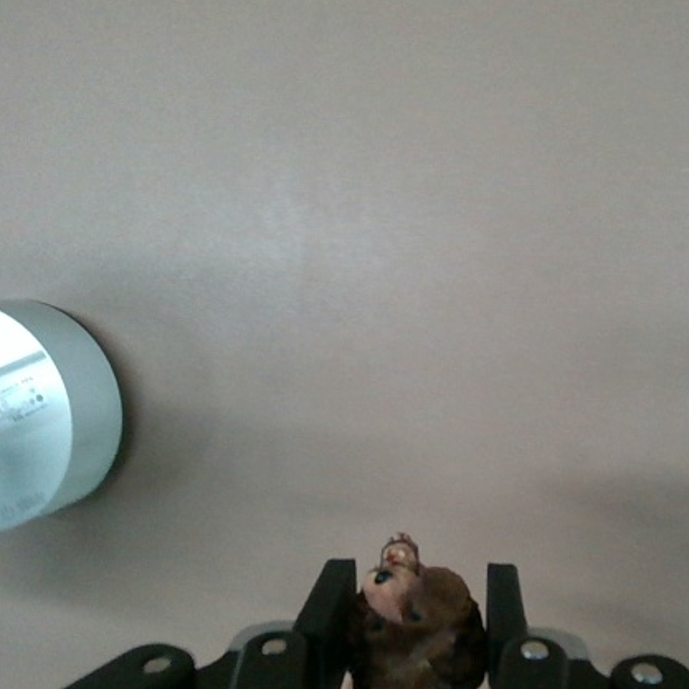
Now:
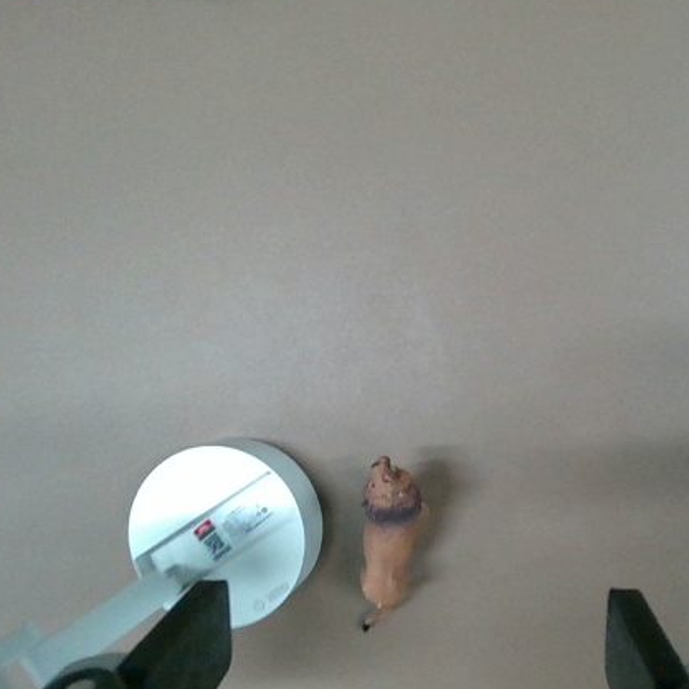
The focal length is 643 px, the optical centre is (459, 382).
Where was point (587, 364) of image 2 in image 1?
[481, 308]
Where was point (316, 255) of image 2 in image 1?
[168, 85]
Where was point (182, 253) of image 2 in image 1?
[4, 46]
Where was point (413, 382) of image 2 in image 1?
[259, 281]
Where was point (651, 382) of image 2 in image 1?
[559, 352]
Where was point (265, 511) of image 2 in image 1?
[39, 400]
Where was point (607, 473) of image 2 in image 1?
[474, 455]
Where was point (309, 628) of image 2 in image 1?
[88, 551]
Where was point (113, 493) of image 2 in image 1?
out of view
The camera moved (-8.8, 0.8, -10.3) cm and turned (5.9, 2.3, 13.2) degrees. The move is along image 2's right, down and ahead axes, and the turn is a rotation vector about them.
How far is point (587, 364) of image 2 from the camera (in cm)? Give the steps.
Match in image 1: (481, 308)
Lens distortion: small
With the camera's turn undone = (481, 308) rotated by (-5.9, -2.3, -13.2) degrees = (446, 374)
Shift in x = 446 − 587 = -141 px
Pixels from centre = 446 − 459 = -13 px
Depth = (focal length × move right − pixels from centre × move ahead) ÷ shift = (643 × (-8.8) − (-13) × (-10.3)) ÷ (-141) = (-5658.4 − 133.9) ÷ (-141) = -5792.3 ÷ (-141) = 41.1 cm
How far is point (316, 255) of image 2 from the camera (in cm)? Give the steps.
Match in image 1: (168, 85)
Lens distortion: small
With the camera's turn undone = (168, 85) rotated by (-5.9, -2.3, -13.2) degrees = (95, 231)
Shift in x = 95 − 316 = -221 px
Pixels from centre = 95 − 459 = -364 px
Depth = (focal length × move right − pixels from centre × move ahead) ÷ shift = (643 × (-8.8) − (-364) × (-10.3)) ÷ (-221) = (-5658.4 − 3749.2) ÷ (-221) = -9407.6 ÷ (-221) = 42.6 cm
